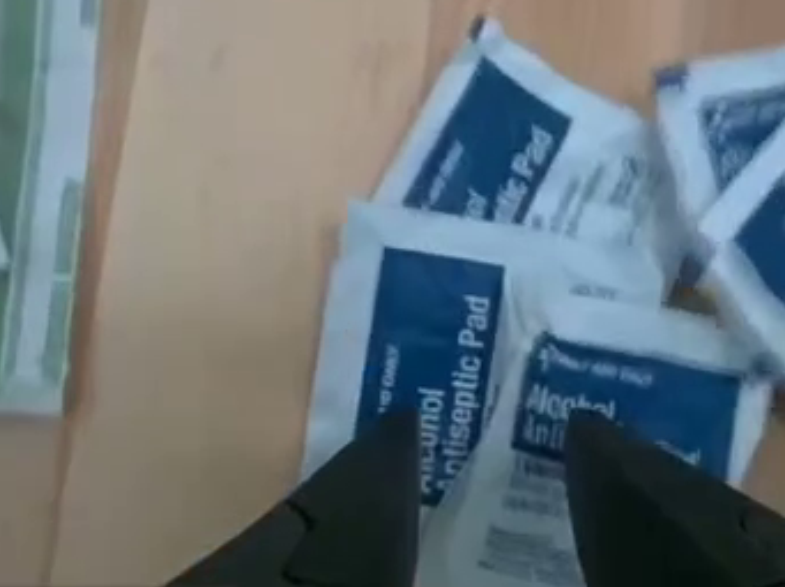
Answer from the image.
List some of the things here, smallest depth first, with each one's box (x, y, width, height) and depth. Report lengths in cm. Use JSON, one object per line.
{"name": "blue white alcohol packet", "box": [302, 203, 363, 310], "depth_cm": 11.2}
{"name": "blue white alcohol packet", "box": [373, 18, 311, 261], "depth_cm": 11.9}

